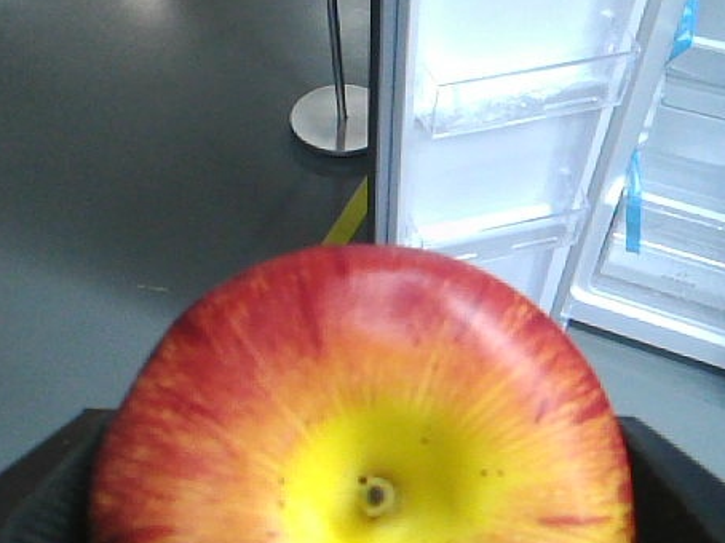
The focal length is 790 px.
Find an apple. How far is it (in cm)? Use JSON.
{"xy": [361, 470], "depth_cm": 9.7}
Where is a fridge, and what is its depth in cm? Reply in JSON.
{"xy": [628, 118], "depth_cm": 116.0}
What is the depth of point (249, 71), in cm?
223.3
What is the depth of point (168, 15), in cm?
242.5
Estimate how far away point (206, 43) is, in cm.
232.2
